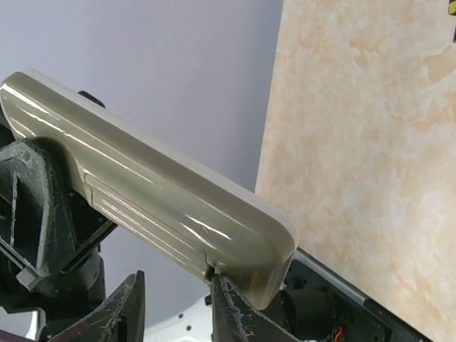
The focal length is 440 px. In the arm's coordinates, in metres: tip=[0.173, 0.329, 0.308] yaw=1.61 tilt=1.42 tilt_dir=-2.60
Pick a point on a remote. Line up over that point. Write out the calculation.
Remote: pixel (155, 193)
Going straight down, the gripper lands: right of the picture
Offset right in the picture ≈ 0.006 m (as if seen from straight overhead; perspective puts the point's pixel left of the landing spot)
Offset up in the picture ≈ 0.029 m
Picture right, in the arm's axes = (cos(yaw), sin(yaw)) = (cos(1.61), sin(1.61)) = (-0.039, 0.999)
Picture up, in the arm's axes = (-sin(yaw), cos(yaw)) = (-0.999, -0.039)
Move = offset right * picture right + offset up * picture up = 0.006 * (-0.039, 0.999) + 0.029 * (-0.999, -0.039) = (-0.029, 0.005) m
Goal = tip + move = (0.173, 0.329) + (-0.029, 0.005) = (0.144, 0.334) m
Length of the move = sqrt((-0.029)^2 + 0.005^2) = 0.029 m
Lined up already (within 0.02 m)? 0.029 >= 0.02, so no
